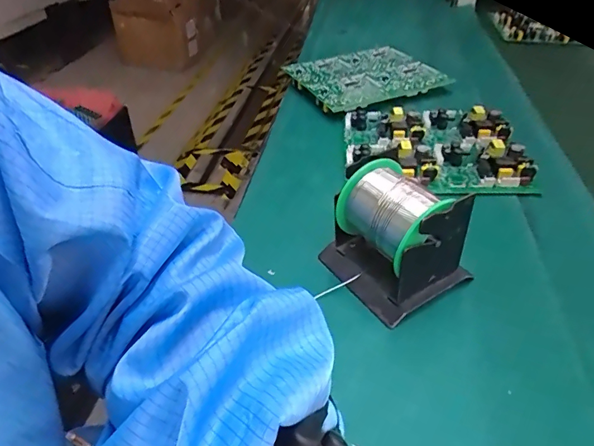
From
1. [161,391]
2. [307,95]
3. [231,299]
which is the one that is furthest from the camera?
[307,95]

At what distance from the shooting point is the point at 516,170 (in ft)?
1.49

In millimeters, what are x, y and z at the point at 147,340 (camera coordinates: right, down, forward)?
(-80, 62, 237)

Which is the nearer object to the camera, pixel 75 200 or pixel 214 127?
pixel 75 200

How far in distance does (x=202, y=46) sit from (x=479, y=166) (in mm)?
2591

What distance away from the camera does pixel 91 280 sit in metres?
0.23

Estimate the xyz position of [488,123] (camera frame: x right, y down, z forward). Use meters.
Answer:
(0.221, -0.114, 0.512)

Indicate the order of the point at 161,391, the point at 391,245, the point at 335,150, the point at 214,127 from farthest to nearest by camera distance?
1. the point at 214,127
2. the point at 335,150
3. the point at 391,245
4. the point at 161,391

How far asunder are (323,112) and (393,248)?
0.30 metres

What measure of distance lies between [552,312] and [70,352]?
33.6cm

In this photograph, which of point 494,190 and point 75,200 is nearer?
point 75,200

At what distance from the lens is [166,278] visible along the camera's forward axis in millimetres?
261

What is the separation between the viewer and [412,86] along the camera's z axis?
1.965ft

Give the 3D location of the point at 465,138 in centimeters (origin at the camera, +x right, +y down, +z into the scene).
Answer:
(19.4, -9.7, 51.2)

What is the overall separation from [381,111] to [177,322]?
0.39 metres

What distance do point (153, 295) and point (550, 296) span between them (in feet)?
0.98

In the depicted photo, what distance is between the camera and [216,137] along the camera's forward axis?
7.271ft

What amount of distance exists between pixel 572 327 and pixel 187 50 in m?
2.71

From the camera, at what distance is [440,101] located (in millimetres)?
604

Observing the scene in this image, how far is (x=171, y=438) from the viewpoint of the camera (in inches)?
7.83

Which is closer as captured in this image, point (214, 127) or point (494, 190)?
point (494, 190)

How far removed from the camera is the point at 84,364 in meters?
0.26

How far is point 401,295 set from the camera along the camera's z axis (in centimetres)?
33.0
